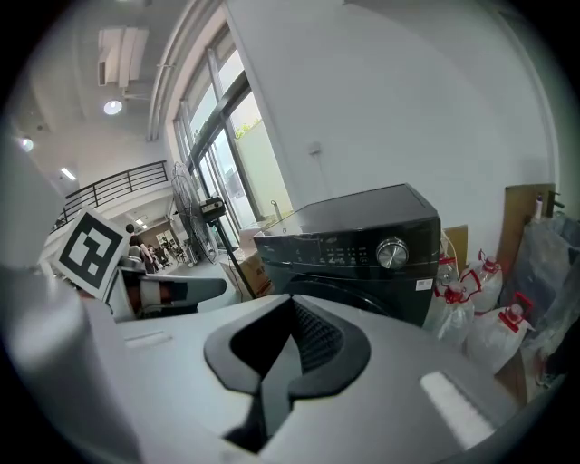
[INFO] the surface at (x=275, y=268) camera distance (mm): 527
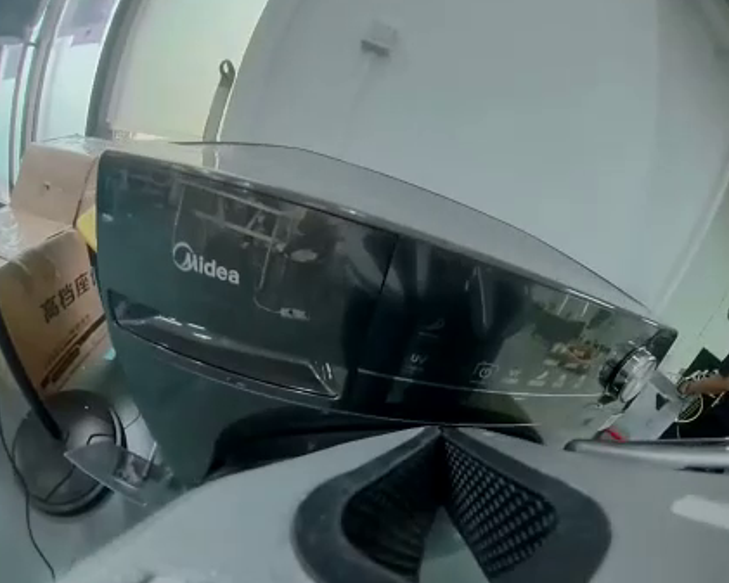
[INFO] the surface at (x=343, y=393) camera distance (mm): 178
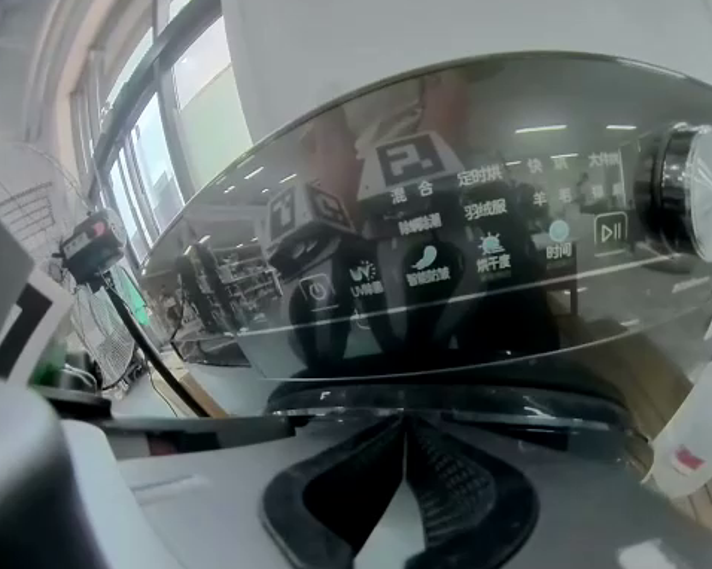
[INFO] the surface at (x=452, y=402) camera distance (mm): 104
